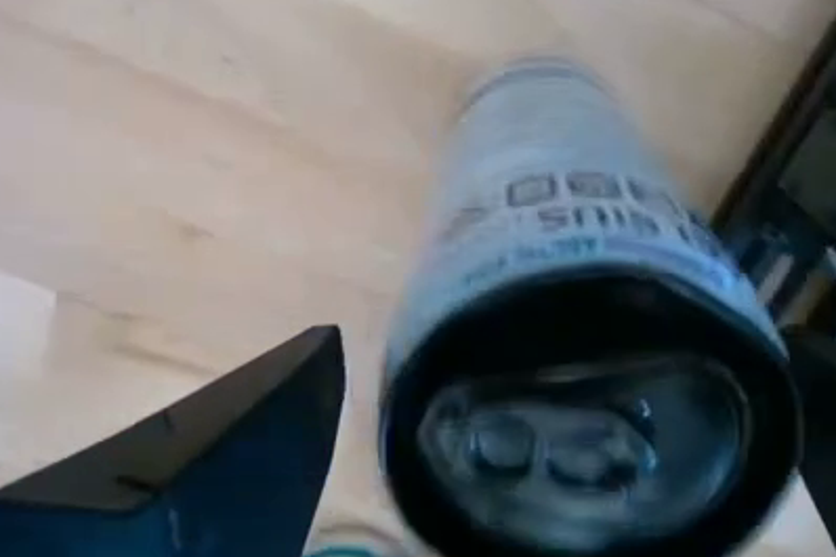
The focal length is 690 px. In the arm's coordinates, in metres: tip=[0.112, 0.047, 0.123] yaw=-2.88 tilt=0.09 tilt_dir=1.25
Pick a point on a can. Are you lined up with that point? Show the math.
Can: at (591, 429)
Where the gripper would land: (571, 366)
Gap right in the picture ≈ 0.001 m
Gap up in the picture ≈ 0.007 m, after correcting for the viewing angle (in raw pixels, the point is below the landing spot)
Picture right, in the arm's axes = (cos(yaw), sin(yaw)) = (cos(-2.88), sin(-2.88)) = (-0.966, -0.259)
Picture up, in the arm's axes = (-sin(yaw), cos(yaw)) = (0.259, -0.966)
Move = gap right * picture right + gap up * picture up = 0.001 * (-0.966, -0.259) + 0.007 * (0.259, -0.966) = (0.001, -0.007) m
Target = tip + move = (0.112, 0.047) + (0.001, -0.007) = (0.113, 0.040) m
Length of the move = sqrt(0.001^2 + (-0.007)^2) = 0.007 m
Lined up (within 0.02 m)? 0.007 < 0.02, so yes
